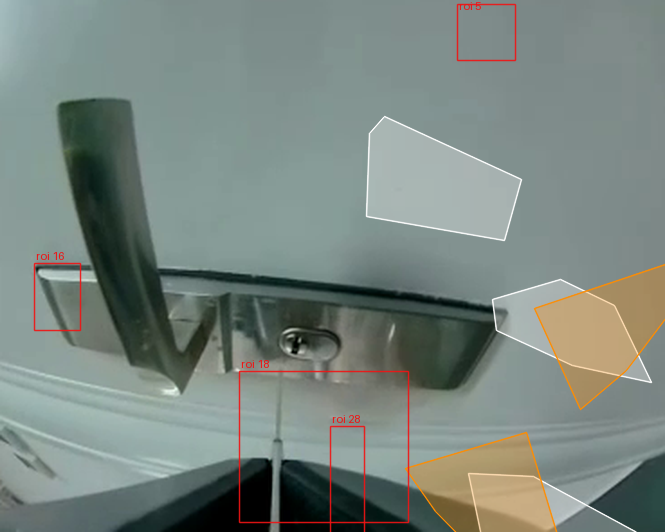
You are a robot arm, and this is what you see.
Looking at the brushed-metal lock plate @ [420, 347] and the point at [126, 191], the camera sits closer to the point at [126, 191].
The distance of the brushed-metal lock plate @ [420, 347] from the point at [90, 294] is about 217 mm.
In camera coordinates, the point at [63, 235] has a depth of 123 mm.
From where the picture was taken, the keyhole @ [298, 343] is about 158 mm away.
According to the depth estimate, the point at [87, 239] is 67 mm from the camera.
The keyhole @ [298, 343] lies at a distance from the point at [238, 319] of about 39 mm.
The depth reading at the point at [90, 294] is 133 mm.
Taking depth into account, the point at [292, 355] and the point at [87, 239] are 128 mm apart.
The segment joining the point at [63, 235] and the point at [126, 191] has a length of 109 mm.
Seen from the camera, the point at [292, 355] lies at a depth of 162 mm.
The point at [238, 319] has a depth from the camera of 148 mm.
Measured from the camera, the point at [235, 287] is 143 mm away.
